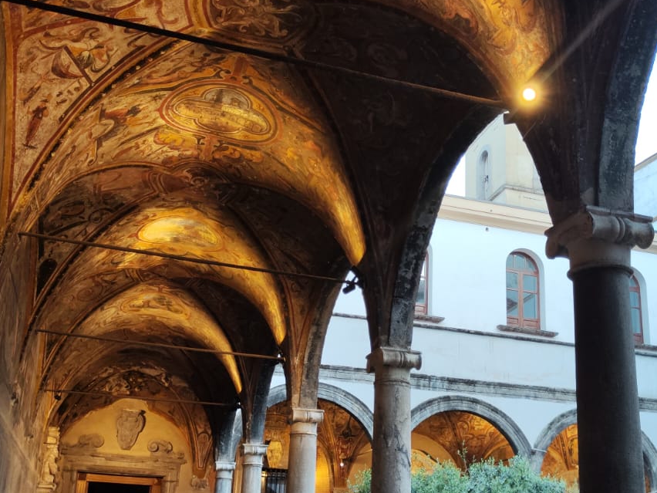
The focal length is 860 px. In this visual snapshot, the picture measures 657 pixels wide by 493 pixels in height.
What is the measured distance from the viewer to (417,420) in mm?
15989

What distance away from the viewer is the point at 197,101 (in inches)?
304

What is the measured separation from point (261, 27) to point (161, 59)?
95cm

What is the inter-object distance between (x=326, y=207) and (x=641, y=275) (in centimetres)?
1461

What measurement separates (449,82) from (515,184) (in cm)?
2044

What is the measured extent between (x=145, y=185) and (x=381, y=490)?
14.4 feet

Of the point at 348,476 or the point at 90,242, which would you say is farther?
the point at 348,476

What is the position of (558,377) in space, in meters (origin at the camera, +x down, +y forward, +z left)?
(2.72, 17.57, -4.78)

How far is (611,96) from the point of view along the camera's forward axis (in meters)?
4.53

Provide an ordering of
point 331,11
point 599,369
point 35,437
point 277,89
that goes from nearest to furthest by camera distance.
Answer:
point 599,369
point 331,11
point 277,89
point 35,437

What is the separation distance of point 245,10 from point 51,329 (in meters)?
7.85

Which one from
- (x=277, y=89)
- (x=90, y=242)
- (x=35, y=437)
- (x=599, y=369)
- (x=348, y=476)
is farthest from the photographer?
(x=348, y=476)

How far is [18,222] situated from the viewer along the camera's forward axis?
23.2 ft

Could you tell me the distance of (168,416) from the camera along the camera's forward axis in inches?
740

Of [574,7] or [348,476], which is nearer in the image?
[574,7]

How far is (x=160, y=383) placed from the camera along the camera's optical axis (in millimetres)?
18048

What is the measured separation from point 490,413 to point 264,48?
11461 mm

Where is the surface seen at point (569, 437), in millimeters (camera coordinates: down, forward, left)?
(4244, 18795, -5370)

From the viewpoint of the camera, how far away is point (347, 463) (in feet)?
60.3

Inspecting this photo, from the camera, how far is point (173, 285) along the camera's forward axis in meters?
12.9

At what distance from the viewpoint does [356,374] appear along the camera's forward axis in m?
16.3

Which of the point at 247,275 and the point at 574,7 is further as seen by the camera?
the point at 247,275

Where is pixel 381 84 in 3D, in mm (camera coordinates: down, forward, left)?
(-1280, 6914, -424)
